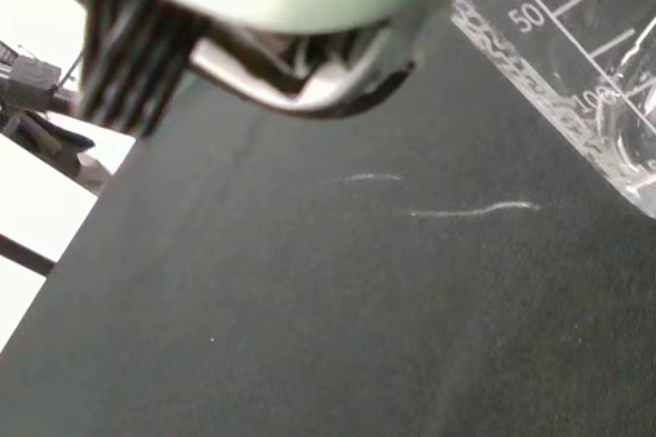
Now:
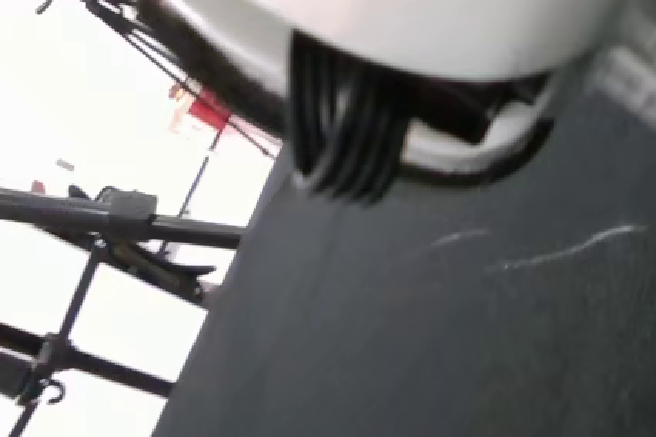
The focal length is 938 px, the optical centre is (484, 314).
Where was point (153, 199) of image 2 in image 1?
[57, 70]
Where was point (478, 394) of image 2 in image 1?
[372, 322]
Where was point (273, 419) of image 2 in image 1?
[165, 313]
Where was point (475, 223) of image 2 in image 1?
[390, 169]
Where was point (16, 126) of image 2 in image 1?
out of view
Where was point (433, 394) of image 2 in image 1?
[331, 316]
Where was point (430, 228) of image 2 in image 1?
[346, 164]
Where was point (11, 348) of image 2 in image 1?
out of view
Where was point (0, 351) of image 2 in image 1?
out of view
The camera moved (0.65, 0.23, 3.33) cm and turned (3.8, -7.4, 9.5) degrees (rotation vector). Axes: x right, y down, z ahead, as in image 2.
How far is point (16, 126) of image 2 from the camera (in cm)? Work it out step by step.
Same point in image 1: out of view, so can't triangulate
Depth ≈ 351.2 cm
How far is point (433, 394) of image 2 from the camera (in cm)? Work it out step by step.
Same point in image 1: (331, 316)
Lens distortion: small
Corrected for the turn = (331, 316) rotated by (-3.8, 7.4, -9.5) degrees = (460, 393)
Parallax in x = 460 - 433 = 27 px
Pixels from centre = 460 - 484 = -24 px
Depth = (focal length · move right - pixels from centre · move ahead) / parallax = (938 · 0.65 - (-24) · 3.33) / 27 = (609.7 - (-79.92)) / 27 = 689.62 / 27 = 25.5 cm
